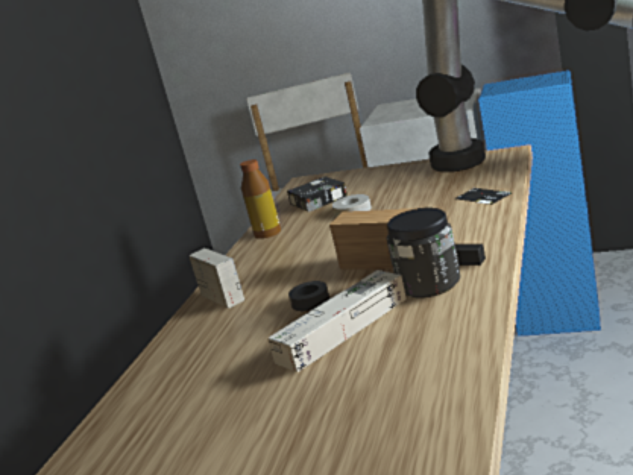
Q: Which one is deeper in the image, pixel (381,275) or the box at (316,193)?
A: the box at (316,193)
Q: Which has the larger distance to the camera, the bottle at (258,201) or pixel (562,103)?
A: pixel (562,103)
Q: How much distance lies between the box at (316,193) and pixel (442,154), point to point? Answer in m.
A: 0.25 m
